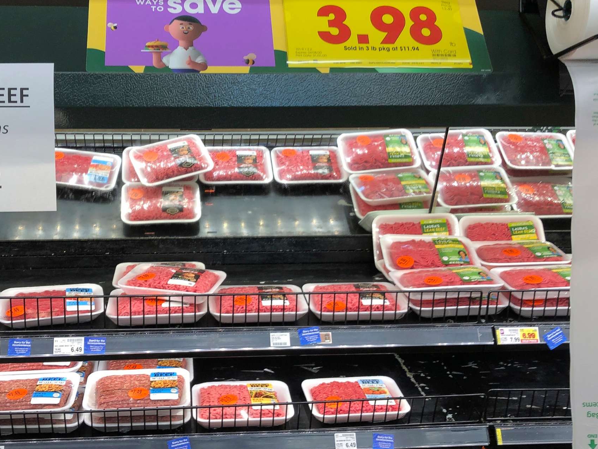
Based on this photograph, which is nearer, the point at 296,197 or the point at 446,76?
the point at 446,76

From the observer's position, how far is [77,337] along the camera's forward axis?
1742 millimetres

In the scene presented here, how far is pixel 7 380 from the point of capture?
6.97 ft

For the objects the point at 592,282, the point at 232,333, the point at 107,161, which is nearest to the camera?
the point at 592,282

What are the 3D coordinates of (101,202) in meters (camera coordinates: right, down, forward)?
(-0.72, -0.08, 2.23)

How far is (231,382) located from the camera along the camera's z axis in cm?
221

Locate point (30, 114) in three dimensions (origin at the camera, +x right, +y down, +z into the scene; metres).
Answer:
(-0.50, -0.20, 1.12)

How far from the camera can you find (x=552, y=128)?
2761 mm

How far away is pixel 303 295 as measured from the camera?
6.37 ft

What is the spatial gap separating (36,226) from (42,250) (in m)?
0.09

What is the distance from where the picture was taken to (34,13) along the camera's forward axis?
3.96ft

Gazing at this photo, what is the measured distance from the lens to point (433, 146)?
262cm

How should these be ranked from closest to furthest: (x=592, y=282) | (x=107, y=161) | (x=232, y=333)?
(x=592, y=282) → (x=232, y=333) → (x=107, y=161)

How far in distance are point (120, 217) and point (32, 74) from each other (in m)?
1.13

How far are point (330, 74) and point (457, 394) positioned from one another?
130 centimetres

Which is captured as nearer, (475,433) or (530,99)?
(530,99)

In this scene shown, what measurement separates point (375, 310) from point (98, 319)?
844 mm

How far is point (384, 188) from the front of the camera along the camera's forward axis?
95.4 inches

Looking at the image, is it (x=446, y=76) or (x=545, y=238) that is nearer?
(x=446, y=76)

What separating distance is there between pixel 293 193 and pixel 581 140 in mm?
1343

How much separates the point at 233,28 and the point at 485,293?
4.12 feet

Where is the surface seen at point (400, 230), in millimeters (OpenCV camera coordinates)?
(364, 19, 2316)

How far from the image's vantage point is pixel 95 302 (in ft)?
6.11
